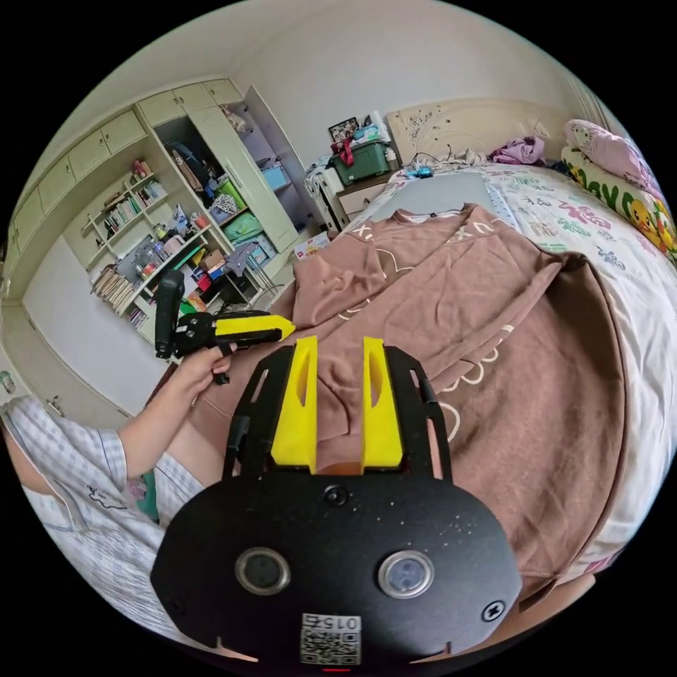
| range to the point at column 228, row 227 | 196.8 cm |
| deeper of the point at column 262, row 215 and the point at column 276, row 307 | the point at column 262, row 215 |
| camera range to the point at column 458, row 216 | 45.3 cm |
